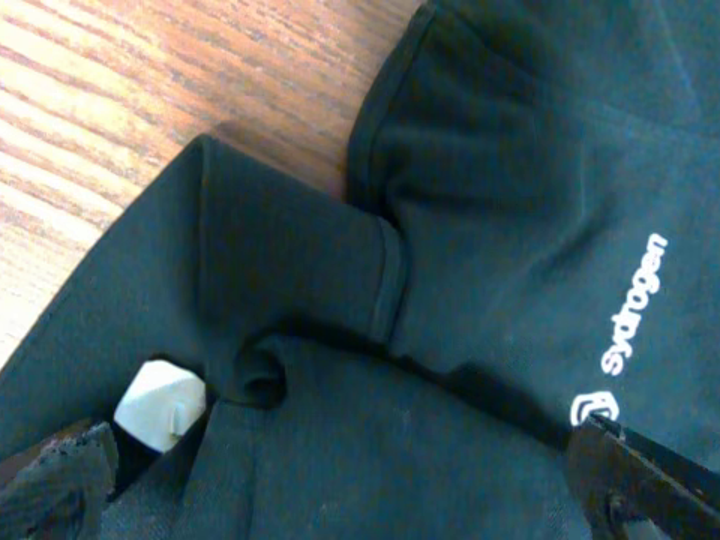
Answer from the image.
Comparing the point at (519, 411) and the point at (53, 234), the more distant object is the point at (519, 411).
The point at (519, 411) and the point at (470, 438) are 39 millimetres apart.
The camera depth at the point at (431, 329) is 191 millimetres.
The point at (327, 101) lies at roughly 188 millimetres from the camera.
The photo places the point at (470, 438) at a depth of 175 millimetres.
Straight-line distance, the point at (200, 404) to the point at (497, 114): 162 millimetres.
